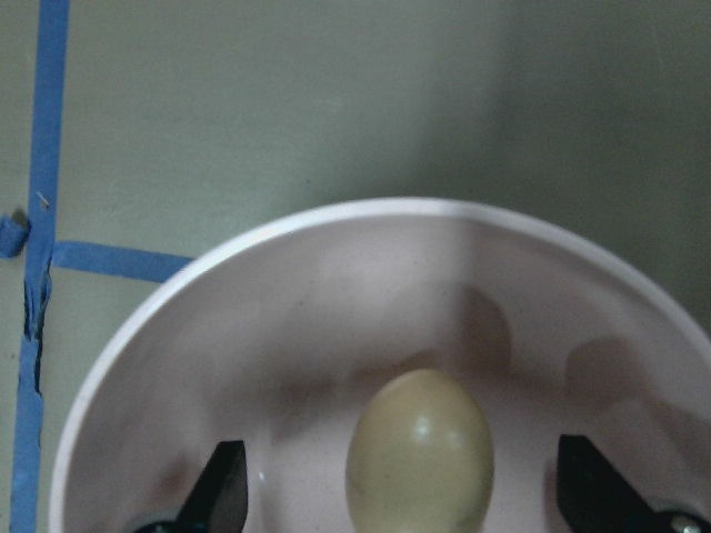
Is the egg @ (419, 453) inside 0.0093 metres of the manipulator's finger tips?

no

